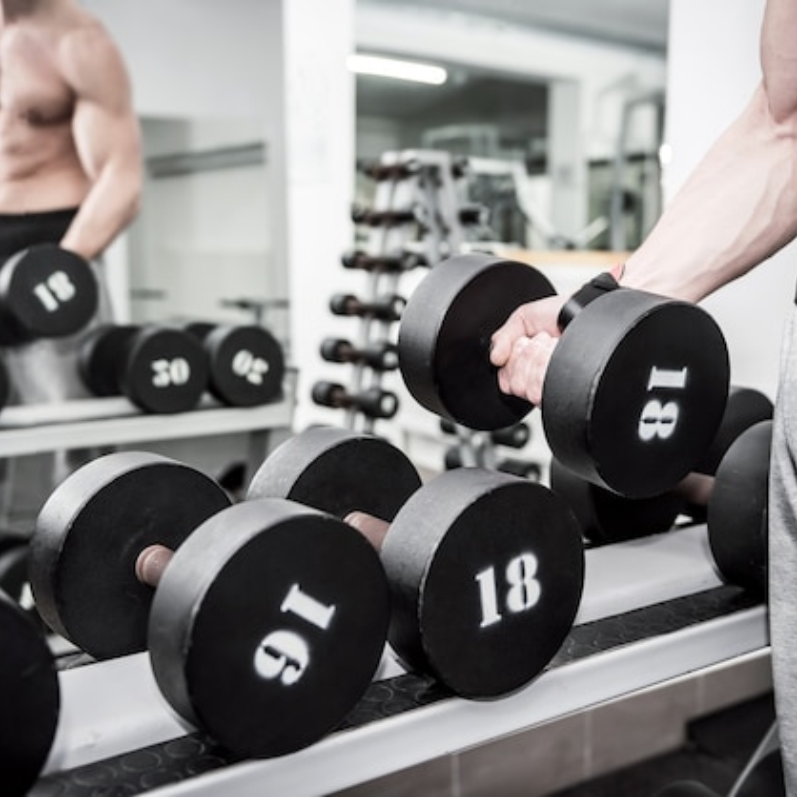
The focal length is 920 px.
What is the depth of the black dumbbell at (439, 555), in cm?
78.1
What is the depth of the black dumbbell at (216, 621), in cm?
68.4
